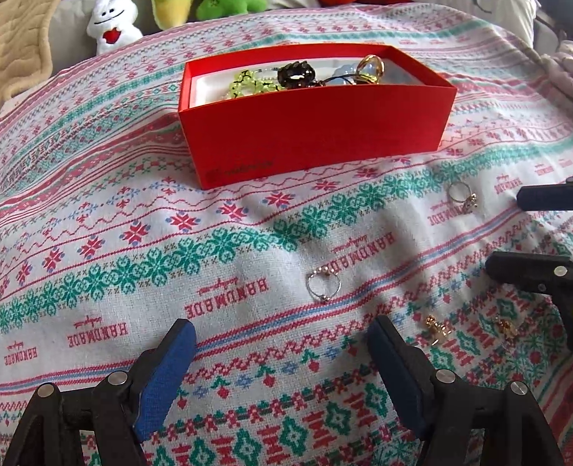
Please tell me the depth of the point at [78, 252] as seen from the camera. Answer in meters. About 0.119 m from the camera.
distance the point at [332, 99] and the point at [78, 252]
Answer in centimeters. ~16.5 cm
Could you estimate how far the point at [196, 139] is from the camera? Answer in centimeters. That's 13.6 cm.
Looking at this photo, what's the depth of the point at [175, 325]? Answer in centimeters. Depth: 10.0 cm.
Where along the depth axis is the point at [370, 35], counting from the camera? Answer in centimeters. I'd estimate 34.3 cm.
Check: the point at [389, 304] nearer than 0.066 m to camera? no
